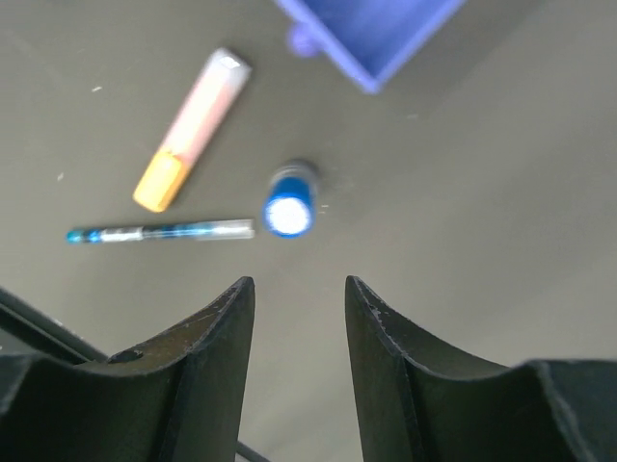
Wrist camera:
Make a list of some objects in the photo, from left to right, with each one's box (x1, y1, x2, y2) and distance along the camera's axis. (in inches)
blue pen: [67, 219, 255, 244], 10.8 in
blue cylindrical bottle: [263, 160, 319, 238], 8.1 in
blue plastic drawer: [276, 0, 466, 92], 8.7 in

